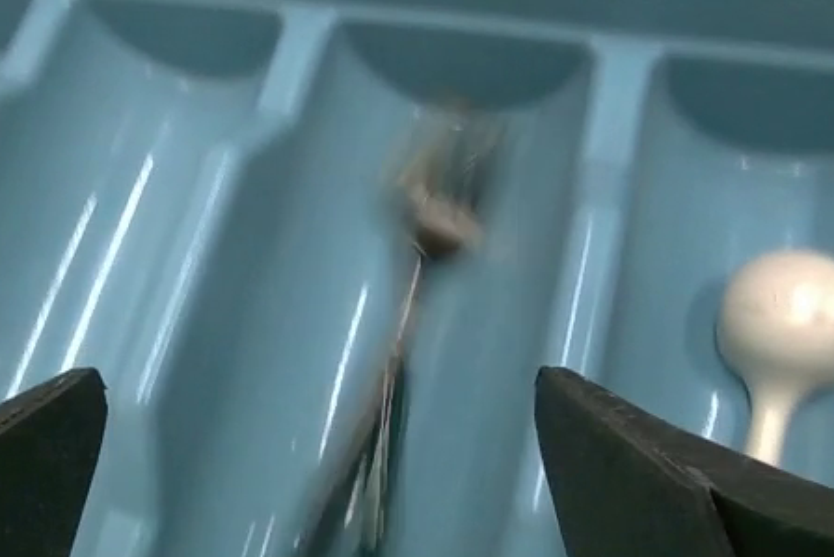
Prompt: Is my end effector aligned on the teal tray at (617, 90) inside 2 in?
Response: no

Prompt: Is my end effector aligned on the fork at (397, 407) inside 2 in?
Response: no

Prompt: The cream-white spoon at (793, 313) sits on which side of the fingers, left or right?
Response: right

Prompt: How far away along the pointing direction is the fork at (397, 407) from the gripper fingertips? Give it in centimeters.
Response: 5.8 cm

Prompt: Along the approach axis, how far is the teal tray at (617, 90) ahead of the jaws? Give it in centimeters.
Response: 13.1 cm

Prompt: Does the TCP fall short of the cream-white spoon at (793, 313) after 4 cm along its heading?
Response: yes

